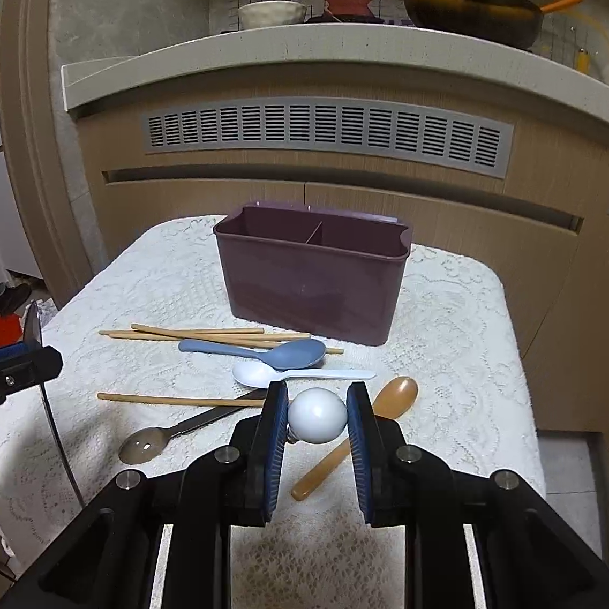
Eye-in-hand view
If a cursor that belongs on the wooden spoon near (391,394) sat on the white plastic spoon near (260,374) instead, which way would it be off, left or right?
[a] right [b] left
b
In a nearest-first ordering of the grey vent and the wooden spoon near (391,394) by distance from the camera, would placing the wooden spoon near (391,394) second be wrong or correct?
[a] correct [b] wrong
b
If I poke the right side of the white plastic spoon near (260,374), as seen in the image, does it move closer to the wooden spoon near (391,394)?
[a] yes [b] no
b
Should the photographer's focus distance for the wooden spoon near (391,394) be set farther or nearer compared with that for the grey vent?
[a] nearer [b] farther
a
